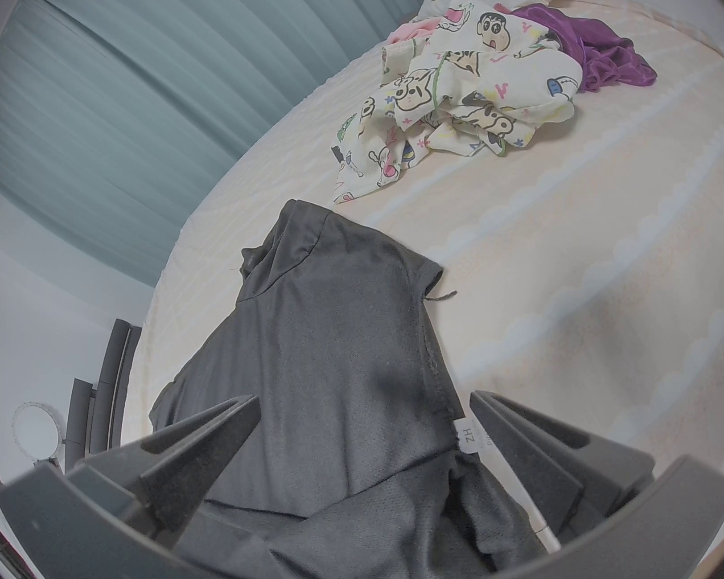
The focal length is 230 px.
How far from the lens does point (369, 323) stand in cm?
16.9

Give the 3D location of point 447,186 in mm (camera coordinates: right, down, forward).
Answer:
(76, -90, 187)

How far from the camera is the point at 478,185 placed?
0.17 m

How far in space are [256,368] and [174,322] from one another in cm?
43.4

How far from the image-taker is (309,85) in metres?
1.04

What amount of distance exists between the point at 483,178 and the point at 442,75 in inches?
3.95

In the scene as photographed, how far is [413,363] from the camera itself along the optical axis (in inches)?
5.50

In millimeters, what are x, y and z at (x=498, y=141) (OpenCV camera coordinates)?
(114, -122, 155)

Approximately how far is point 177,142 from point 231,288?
60.67 inches

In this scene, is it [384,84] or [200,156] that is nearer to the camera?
[384,84]

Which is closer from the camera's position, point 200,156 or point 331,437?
point 331,437

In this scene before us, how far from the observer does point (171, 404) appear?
0.993 feet

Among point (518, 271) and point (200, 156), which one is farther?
point (200, 156)

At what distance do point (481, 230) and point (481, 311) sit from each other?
0.06m

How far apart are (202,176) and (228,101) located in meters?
0.55

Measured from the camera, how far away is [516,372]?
11.1cm

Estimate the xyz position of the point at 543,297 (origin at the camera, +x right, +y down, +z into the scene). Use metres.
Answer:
(0.108, 0.005, 0.117)

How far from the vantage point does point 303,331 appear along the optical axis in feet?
0.67

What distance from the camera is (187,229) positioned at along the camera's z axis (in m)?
0.99

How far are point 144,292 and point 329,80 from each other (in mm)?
2543

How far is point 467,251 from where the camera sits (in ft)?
0.51

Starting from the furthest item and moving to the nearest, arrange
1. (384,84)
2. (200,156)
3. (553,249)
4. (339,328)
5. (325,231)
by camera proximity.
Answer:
(200,156)
(384,84)
(325,231)
(339,328)
(553,249)

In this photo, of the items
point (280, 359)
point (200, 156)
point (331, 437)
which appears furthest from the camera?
point (200, 156)
